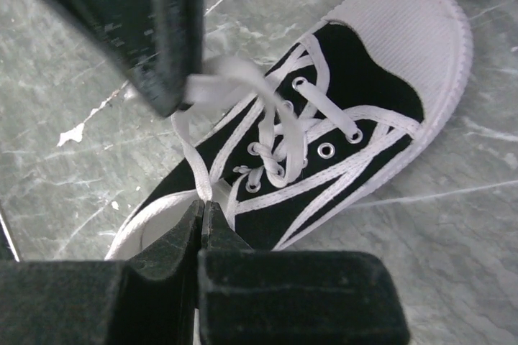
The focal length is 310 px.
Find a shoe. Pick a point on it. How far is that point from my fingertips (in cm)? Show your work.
Where the fingertips would meet: pixel (206, 210), depth: about 14.9 cm
Shoe: pixel (347, 108), depth: about 16.5 cm
Forward = object depth - fingertip depth = 16.5 - 14.9 = 1.6 cm
Right of the fingertips: about 7.4 cm
Down from the fingertips: about -5.2 cm
Straight-line distance = sqrt(forward^2 + right^2 + down^2) = sqrt(1.6^2 + 7.4^2 + (-5.2)^2) = 9.2 cm
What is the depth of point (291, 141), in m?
0.161
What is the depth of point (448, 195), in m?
0.183
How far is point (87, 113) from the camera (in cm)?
28.7
